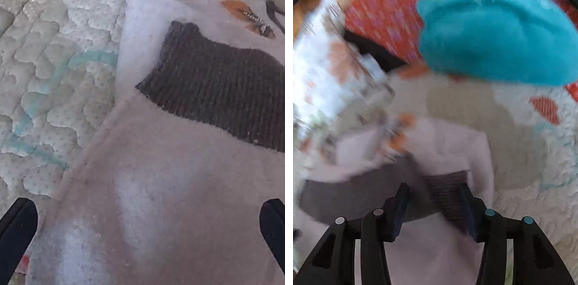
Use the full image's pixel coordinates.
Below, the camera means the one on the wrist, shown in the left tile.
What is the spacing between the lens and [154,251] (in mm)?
126

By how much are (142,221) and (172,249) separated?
0.021 metres

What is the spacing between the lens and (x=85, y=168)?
0.453ft

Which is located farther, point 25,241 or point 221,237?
point 221,237

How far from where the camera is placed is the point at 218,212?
0.443ft

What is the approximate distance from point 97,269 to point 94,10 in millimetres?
204

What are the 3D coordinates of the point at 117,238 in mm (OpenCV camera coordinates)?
(-12, 48, 127)

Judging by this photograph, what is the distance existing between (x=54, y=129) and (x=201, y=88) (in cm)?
9.8

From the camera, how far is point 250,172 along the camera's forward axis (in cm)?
14.4

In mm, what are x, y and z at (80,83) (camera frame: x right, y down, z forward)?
(-44, -41, 181)

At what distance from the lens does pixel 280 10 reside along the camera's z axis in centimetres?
24.9

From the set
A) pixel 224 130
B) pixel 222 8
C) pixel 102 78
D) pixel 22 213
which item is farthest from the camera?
pixel 222 8

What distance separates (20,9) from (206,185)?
210mm

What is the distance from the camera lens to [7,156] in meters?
0.150

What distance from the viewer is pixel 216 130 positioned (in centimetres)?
15.2

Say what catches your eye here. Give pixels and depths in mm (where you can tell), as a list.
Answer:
- pale fleece garment (174, 222): 132 mm
- dark ribbed band (281, 98)

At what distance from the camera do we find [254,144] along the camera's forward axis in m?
0.151

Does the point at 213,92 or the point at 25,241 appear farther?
the point at 213,92
